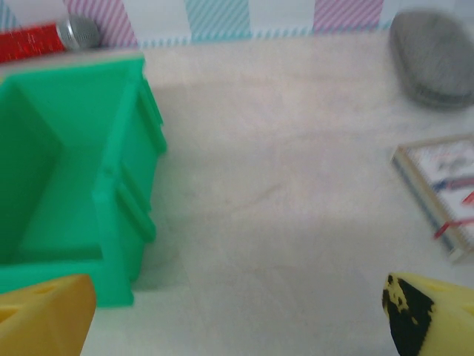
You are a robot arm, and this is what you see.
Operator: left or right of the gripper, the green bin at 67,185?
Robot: left
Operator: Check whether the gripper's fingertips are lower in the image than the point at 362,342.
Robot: no
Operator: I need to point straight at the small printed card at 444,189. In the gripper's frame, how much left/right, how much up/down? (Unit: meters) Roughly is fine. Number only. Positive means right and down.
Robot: [+0.14, +0.02]
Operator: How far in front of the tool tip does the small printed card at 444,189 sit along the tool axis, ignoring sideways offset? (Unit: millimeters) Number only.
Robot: 105
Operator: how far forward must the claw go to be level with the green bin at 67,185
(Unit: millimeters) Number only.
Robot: 159
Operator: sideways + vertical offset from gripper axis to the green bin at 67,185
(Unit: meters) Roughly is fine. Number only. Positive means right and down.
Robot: [-0.15, +0.05]
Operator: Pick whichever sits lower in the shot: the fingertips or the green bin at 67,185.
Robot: the fingertips
